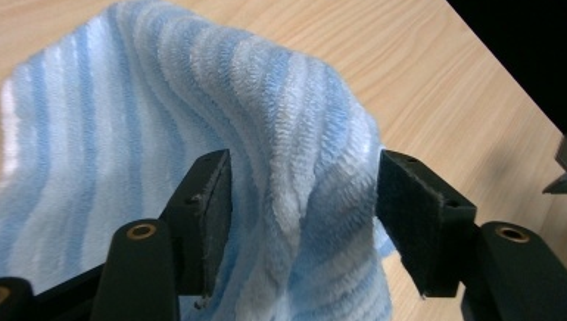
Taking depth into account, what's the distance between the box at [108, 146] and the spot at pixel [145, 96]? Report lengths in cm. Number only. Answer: Not in the image.
